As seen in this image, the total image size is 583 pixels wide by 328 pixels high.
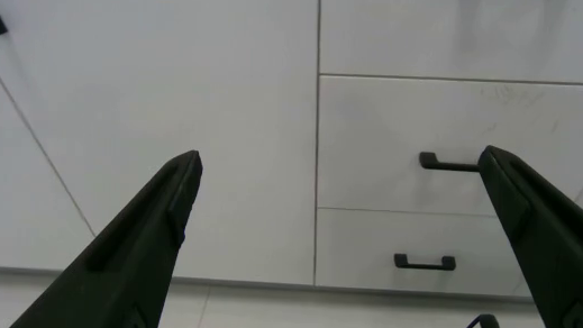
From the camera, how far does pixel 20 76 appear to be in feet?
1.515

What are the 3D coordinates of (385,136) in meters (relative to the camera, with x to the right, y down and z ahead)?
(0.117, -0.034, 0.450)

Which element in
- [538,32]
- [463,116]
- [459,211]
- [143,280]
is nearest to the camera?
[143,280]

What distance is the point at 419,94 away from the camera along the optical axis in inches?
16.26

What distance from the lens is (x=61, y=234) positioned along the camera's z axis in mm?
628

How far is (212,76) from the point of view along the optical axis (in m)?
0.431

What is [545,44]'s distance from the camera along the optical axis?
367 mm

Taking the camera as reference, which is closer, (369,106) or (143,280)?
(143,280)

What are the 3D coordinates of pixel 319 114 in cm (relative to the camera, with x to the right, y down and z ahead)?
(3.4, -6.0, 44.4)

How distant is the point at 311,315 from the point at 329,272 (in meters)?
0.139

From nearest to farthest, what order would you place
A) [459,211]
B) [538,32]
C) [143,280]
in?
[143,280], [538,32], [459,211]

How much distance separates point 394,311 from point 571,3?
569 millimetres

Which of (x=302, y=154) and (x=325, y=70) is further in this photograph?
(x=302, y=154)

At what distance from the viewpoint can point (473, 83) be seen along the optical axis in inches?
15.67

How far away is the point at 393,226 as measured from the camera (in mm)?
538

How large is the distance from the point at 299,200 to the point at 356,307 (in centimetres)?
31.2

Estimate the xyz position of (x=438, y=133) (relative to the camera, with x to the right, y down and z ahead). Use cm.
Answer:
(18.0, -3.8, 43.9)

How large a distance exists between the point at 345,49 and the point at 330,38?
0.064 ft

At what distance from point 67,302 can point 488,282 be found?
67.6 centimetres

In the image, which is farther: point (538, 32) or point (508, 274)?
point (508, 274)

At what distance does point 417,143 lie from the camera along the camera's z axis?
1.478ft

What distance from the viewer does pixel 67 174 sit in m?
0.547

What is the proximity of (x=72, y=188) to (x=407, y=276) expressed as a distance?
54.5 cm
